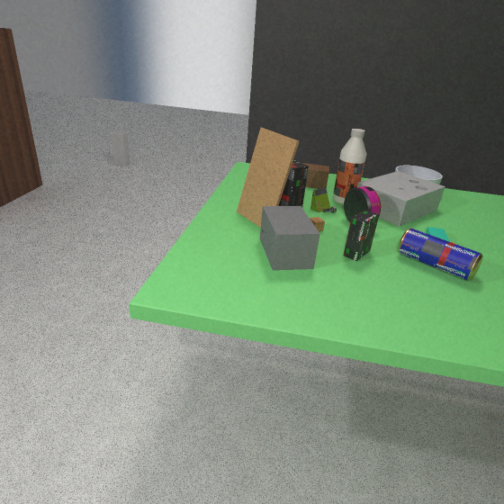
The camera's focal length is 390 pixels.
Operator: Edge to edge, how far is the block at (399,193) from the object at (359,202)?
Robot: 49 mm
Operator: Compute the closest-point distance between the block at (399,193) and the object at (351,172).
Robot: 10 mm
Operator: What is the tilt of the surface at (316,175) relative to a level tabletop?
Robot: 90°
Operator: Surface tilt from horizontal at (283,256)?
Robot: 90°
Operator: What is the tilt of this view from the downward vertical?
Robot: 60°
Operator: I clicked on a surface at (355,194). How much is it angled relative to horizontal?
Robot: 88°
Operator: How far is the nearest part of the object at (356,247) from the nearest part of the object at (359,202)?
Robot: 65 mm
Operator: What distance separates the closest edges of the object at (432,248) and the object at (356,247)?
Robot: 48 mm
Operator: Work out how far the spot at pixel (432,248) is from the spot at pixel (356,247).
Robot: 133 mm
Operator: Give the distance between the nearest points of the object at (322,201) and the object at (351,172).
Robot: 47 mm
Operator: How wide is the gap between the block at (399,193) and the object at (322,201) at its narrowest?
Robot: 63 mm
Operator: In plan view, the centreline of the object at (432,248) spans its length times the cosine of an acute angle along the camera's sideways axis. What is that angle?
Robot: 42°
